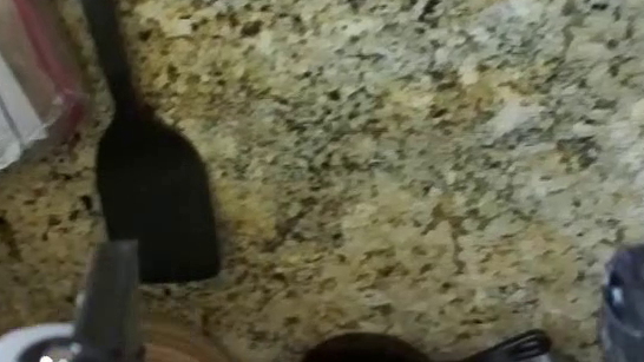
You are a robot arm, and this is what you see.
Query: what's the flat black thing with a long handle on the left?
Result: a spatula
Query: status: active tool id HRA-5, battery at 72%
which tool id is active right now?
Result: the active tool id is HRA-5.
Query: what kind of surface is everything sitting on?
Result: a stone-look countertop
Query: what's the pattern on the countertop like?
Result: speckled tan, grey and black
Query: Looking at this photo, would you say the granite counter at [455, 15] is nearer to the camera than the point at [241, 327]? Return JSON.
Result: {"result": true}
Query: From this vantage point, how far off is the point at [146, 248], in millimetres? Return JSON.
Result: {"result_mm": 739}
